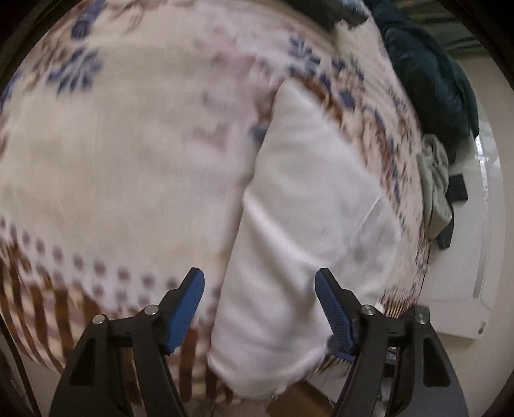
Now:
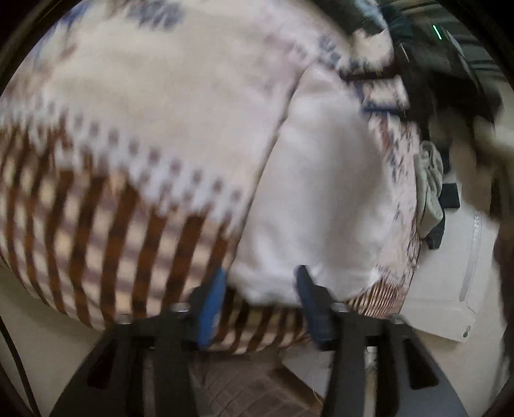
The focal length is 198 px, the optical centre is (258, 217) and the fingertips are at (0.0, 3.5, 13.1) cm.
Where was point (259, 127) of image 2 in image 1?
[213, 199]
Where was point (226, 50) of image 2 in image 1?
[159, 96]
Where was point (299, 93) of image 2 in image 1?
[270, 130]
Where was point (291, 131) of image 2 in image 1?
[262, 189]
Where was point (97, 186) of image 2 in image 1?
[61, 301]
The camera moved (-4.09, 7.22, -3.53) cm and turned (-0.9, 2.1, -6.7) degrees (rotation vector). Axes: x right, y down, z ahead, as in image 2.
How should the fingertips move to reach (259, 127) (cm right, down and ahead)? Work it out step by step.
Match in image 1: (213, 199)
Lens distortion: too large to triangulate
Estimated depth ~ 19.1 cm
Right of the camera ~ 0.1 cm
Down from the camera ~ -9.4 cm
Offset = (right, down, depth) - fingertips = (0.1, -9.4, 19.1) - (0.0, 3.5, 13.1) = (0.1, -12.9, 6.0) cm
If I closed now, would that point be between the fingertips? no
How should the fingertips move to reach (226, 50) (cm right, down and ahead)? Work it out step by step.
Match in image 1: (159, 96)
Lens distortion: too large to triangulate
Estimated depth ~ 15.9 cm
Right of the camera ~ -3.6 cm
Down from the camera ~ -18.7 cm
Offset = (right, down, depth) - fingertips = (-3.6, -18.7, 15.9) - (0.0, 3.5, 13.1) = (-3.6, -22.2, 2.8) cm
If I closed now, would that point be between the fingertips? no
